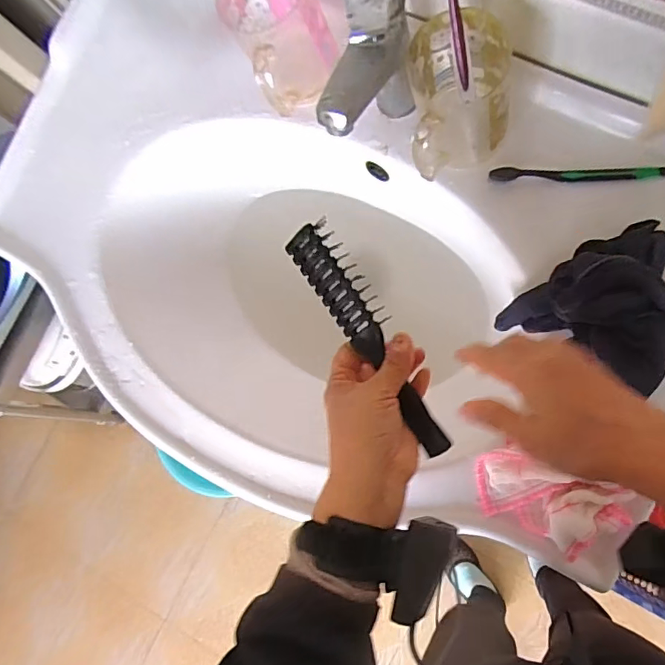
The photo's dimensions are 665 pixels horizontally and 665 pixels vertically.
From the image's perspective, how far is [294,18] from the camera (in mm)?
518

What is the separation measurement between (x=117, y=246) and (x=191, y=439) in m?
0.225

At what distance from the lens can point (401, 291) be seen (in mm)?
701

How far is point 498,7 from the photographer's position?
480 mm

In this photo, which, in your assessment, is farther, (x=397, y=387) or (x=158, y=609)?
(x=158, y=609)

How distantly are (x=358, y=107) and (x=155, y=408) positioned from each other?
0.358 m

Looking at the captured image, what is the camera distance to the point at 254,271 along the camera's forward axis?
664mm

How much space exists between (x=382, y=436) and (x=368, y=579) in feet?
0.312

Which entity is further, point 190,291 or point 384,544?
point 190,291

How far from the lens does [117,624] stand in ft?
4.955

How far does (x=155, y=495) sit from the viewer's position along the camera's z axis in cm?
157.9

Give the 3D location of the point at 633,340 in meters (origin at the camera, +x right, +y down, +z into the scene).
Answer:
(0.253, 0.007, 0.385)

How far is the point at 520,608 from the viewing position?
1.084m

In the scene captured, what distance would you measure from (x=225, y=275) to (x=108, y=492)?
49.29 inches

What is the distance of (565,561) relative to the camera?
0.387m

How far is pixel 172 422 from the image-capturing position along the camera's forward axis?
564 mm

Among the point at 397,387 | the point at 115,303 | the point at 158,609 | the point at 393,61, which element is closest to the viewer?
the point at 397,387

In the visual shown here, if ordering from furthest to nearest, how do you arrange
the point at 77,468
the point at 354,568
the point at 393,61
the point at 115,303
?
the point at 77,468 → the point at 115,303 → the point at 393,61 → the point at 354,568

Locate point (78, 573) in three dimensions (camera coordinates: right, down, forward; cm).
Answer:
(-74.3, 74.4, 156.5)

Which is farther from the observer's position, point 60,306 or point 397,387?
point 60,306

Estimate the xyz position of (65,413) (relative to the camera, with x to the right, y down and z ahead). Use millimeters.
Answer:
(-736, 263, 1588)

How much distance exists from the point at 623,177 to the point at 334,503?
397 mm

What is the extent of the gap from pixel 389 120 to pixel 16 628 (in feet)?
6.053
